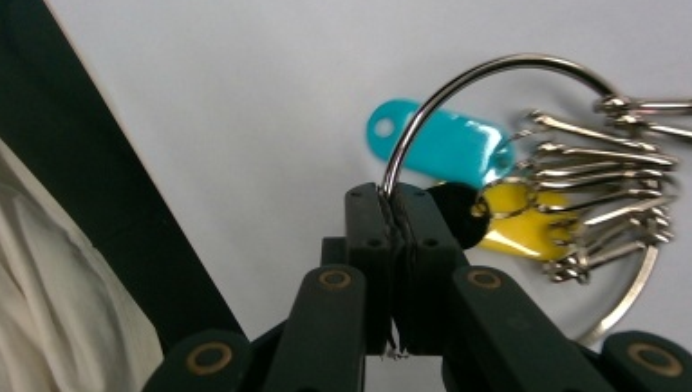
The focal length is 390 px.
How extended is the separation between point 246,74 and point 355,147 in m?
0.05

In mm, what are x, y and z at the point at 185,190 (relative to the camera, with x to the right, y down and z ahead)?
(-62, -2, 152)

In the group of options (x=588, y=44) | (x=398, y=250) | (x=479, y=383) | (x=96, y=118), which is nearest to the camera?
(x=479, y=383)

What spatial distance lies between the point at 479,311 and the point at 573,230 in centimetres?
7.7

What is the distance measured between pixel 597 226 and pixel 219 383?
11.8 cm

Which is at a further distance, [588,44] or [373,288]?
[588,44]

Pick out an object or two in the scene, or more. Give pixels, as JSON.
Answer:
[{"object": "large metal key ring", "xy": [476, 76]}]

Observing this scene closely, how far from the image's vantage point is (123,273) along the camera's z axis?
24.3 centimetres

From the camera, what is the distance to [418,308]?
80mm

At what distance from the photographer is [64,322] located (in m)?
0.22

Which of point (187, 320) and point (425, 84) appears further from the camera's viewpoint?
point (187, 320)

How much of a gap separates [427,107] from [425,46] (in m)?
0.02

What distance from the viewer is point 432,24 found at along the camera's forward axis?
5.15 inches

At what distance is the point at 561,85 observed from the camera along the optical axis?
0.12 metres

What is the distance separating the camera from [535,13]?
0.407 feet

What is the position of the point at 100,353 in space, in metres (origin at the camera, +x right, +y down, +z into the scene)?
(-0.141, 0.090, 0.226)

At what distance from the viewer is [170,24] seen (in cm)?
15.0

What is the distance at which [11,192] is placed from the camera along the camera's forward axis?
234 mm
